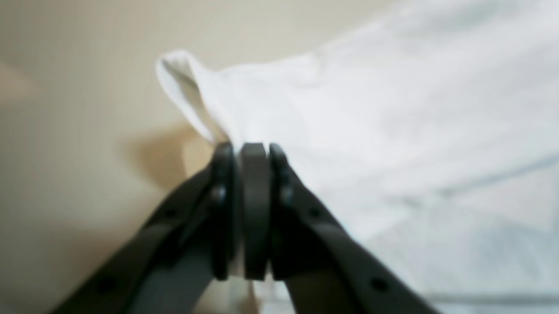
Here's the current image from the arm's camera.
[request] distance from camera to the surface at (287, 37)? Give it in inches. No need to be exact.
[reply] 7 inches
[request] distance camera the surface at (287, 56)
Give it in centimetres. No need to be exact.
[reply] 17 centimetres
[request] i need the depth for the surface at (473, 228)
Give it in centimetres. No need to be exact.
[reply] 16 centimetres
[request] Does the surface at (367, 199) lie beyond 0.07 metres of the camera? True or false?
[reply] true
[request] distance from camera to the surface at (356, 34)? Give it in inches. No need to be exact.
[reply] 6 inches
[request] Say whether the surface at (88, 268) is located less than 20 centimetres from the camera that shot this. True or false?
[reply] false
